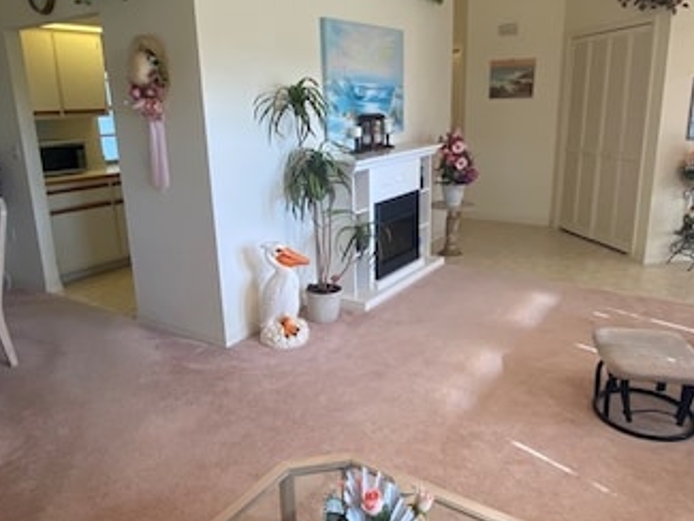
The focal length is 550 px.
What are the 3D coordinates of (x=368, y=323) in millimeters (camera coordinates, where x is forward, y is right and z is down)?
(3805, 142, 420)

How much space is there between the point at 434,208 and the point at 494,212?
174 cm

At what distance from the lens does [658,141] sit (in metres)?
4.76

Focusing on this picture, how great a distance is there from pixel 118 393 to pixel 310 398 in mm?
1035

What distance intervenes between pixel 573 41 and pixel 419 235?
2923mm

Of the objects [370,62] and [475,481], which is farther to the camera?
[370,62]

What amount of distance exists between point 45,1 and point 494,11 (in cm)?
461

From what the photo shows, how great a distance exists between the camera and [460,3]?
20.7 ft

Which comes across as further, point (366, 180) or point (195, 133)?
point (366, 180)

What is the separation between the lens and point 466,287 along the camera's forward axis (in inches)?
175

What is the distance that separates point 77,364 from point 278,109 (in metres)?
1.98

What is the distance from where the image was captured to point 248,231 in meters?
3.53

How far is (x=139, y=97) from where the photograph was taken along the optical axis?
10.4 feet

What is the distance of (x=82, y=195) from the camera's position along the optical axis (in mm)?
4745

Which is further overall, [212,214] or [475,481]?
[212,214]

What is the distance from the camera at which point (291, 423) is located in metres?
2.66

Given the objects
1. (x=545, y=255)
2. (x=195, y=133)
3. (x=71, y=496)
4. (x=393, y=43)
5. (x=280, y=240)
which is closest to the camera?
(x=71, y=496)

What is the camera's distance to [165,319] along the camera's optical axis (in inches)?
147

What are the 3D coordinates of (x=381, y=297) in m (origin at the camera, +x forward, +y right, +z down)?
(4.15, 0.25, 0.27)

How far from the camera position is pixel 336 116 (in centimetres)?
403

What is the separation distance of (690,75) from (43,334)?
541 cm

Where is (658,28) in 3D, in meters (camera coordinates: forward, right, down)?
(4.60, 2.62, -1.96)

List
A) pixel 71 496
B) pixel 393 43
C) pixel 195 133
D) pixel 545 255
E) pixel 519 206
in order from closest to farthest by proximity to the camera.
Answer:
pixel 71 496, pixel 195 133, pixel 393 43, pixel 545 255, pixel 519 206
